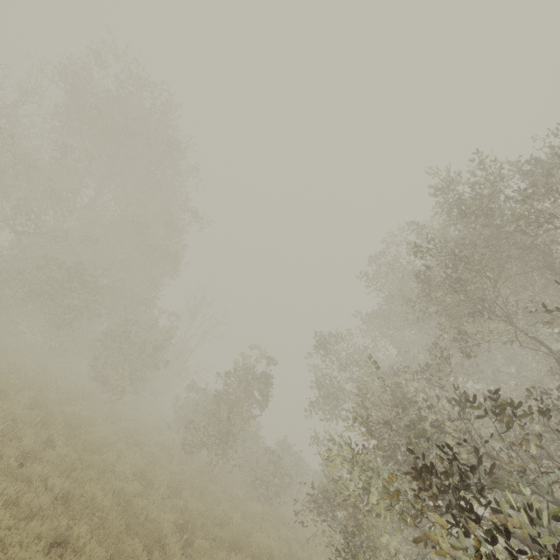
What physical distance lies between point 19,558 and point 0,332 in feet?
59.8

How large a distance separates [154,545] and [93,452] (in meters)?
3.60

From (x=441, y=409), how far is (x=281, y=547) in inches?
311

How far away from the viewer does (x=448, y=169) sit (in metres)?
7.81

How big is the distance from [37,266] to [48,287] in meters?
1.55

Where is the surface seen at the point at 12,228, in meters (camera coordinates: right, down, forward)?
(-13.54, -2.59, 14.18)

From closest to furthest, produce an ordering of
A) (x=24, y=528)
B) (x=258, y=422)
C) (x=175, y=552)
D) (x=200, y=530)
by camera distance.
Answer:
(x=24, y=528), (x=175, y=552), (x=200, y=530), (x=258, y=422)

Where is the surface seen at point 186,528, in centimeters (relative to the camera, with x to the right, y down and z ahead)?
(-230, 614, 690)

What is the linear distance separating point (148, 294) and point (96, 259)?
407cm

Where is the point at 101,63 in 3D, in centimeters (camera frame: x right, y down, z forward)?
(-1081, -1309, 1692)

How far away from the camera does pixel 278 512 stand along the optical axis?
13727mm

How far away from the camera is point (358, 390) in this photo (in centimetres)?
960

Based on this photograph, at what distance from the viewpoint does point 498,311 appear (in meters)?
8.39

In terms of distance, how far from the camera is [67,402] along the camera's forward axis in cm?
1092

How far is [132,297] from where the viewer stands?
18.7 metres

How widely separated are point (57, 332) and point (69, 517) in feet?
38.1

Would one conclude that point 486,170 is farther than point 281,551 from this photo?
No

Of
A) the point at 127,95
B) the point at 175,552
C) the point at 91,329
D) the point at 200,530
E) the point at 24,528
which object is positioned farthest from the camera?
the point at 91,329

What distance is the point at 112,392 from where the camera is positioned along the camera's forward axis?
15023 millimetres

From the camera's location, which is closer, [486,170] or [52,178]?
[486,170]

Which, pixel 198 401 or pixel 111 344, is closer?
pixel 111 344

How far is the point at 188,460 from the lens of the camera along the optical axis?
13.1 metres

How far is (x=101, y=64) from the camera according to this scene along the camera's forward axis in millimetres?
17094
